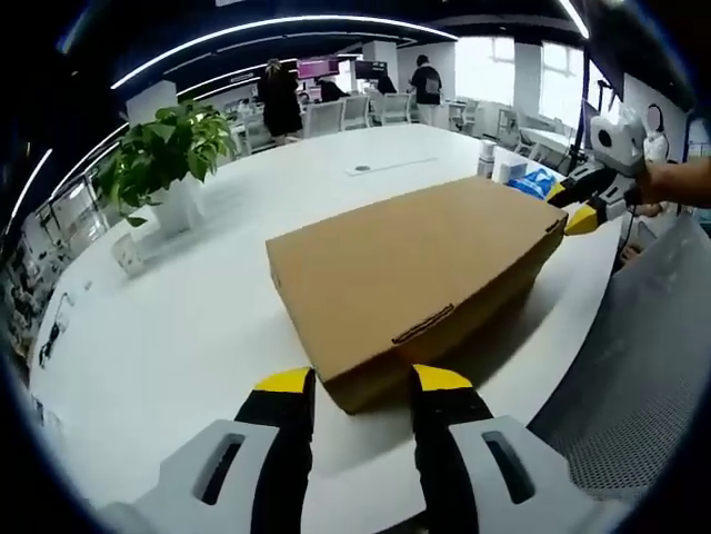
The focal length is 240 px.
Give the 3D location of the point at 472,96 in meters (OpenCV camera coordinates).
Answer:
(2.545, -3.926, 4.024)

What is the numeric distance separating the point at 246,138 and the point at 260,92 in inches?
26.53

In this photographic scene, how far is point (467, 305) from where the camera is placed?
0.404 ft

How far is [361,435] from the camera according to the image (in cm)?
15.8

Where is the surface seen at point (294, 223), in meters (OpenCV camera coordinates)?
(-0.123, -0.073, 0.402)

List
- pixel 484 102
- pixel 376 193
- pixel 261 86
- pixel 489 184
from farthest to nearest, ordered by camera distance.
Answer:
pixel 484 102
pixel 261 86
pixel 376 193
pixel 489 184

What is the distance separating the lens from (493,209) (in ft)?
0.65

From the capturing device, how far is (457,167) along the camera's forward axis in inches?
22.83

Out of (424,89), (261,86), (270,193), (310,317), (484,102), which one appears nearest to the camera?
(310,317)

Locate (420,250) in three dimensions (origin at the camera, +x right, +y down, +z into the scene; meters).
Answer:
(0.039, -0.009, 0.158)

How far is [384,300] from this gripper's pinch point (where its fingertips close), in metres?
0.03

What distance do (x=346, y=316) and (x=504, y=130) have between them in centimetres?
549.2

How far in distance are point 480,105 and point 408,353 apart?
5.70m

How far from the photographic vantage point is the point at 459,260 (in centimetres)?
14.5

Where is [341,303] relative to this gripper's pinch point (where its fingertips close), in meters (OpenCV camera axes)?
(-0.010, -0.029, 0.005)

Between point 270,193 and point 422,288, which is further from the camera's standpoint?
point 270,193

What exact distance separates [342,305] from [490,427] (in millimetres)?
96

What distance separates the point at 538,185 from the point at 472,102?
15.737ft

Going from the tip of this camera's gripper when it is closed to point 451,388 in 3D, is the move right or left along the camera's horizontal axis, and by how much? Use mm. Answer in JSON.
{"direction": "right", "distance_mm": 39}

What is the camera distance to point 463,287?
0.414 feet

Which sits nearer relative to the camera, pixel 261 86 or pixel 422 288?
pixel 422 288

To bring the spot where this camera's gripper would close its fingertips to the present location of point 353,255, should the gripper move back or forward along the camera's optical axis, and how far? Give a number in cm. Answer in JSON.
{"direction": "forward", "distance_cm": 3.9}

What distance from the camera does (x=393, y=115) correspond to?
9.463 feet

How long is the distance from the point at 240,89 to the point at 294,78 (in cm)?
411.9

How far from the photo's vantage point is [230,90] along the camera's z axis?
409.2 cm

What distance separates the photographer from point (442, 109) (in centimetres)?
326.7

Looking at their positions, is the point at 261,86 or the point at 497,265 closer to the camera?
the point at 497,265
